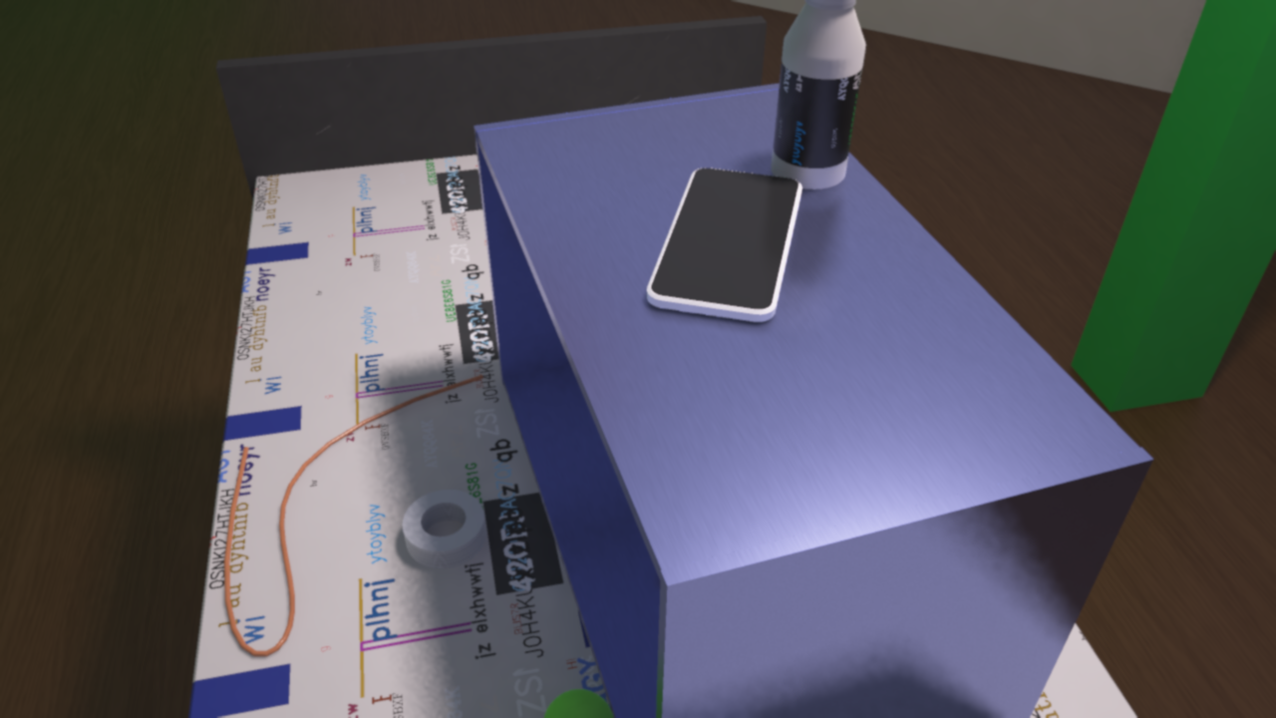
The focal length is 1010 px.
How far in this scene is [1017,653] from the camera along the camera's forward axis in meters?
0.55

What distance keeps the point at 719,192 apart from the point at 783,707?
306mm

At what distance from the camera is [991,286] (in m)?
2.22

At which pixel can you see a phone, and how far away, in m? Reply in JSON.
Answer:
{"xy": [727, 245], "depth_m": 0.585}

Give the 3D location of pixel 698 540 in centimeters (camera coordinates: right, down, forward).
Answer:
(2.6, 7.7, 42.8)

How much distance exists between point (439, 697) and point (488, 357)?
1.091 feet

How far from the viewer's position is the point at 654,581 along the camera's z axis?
693 millimetres

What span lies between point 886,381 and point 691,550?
14.9 cm

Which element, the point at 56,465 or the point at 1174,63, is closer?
the point at 56,465

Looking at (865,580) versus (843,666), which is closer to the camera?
(865,580)

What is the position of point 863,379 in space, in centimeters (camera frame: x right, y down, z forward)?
(11.4, 1.0, 50.8)

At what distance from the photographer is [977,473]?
1.506ft

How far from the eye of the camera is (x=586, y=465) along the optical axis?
77.8 cm

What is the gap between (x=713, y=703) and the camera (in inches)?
18.90

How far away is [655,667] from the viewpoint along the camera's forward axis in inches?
25.27

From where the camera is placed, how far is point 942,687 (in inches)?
21.50

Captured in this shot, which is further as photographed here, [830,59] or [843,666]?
[830,59]

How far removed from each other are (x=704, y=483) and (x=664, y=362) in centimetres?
8.5
